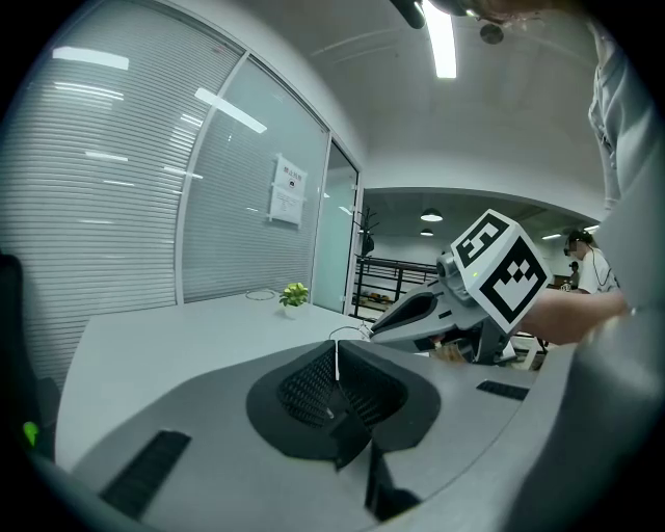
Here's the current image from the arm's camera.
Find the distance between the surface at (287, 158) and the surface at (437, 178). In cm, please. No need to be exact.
They're about 199 cm apart.
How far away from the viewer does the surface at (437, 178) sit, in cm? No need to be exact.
It's 177 cm away.
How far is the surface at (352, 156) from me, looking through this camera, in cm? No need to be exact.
Estimated at 186 cm.
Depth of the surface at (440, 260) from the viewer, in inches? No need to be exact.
The camera is 6 in from the surface at (440, 260).
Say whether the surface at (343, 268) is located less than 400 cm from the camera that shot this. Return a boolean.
True
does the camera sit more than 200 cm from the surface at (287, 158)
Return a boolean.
False
